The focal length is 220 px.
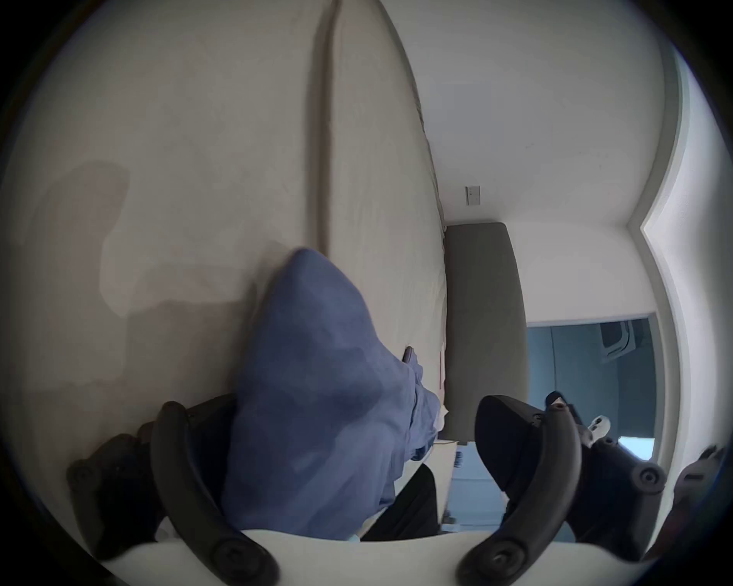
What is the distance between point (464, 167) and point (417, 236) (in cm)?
110.2

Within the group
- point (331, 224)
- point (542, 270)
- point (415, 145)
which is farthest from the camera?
point (542, 270)

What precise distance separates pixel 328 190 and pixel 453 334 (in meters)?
1.209

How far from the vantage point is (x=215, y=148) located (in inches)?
2.69

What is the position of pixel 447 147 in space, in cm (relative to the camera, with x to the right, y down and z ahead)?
(49.0, -88.3, 108.3)

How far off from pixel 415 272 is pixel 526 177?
53.65 inches

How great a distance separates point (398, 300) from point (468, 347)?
0.995m

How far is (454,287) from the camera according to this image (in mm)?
1336

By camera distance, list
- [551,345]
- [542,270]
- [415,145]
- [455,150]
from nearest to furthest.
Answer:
[415,145], [455,150], [542,270], [551,345]

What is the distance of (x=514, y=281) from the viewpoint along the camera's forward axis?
1.195 metres

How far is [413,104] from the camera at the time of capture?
2.395 feet

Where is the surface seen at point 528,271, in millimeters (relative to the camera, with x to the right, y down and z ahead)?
(1114, -149, 1246)

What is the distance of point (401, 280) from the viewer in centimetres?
34.5

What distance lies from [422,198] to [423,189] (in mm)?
81

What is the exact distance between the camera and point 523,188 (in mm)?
1162

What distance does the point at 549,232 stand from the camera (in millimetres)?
1291

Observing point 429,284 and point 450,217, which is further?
point 450,217

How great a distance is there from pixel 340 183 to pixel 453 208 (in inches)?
63.00

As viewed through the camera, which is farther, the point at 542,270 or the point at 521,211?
the point at 521,211

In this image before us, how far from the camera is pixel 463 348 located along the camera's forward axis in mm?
1129

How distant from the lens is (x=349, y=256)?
0.183 m

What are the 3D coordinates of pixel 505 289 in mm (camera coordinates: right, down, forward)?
(871, -26, 1198)

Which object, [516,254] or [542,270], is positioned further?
[516,254]
